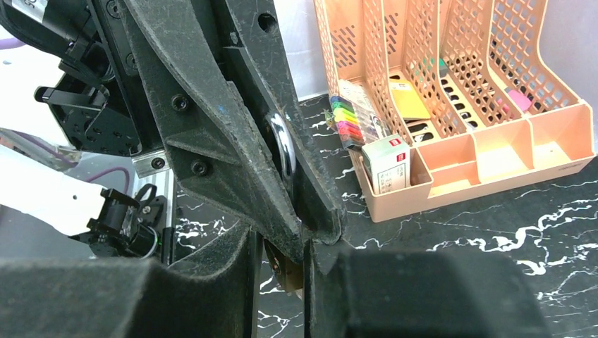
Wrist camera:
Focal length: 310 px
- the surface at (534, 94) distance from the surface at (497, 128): 0.143 m
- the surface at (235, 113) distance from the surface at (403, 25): 0.571 m
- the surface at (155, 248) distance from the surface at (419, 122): 0.518 m
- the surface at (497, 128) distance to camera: 0.436 m
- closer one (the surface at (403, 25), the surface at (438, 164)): The surface at (438, 164)
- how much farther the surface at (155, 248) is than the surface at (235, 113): 0.421 m
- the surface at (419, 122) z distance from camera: 0.562 m
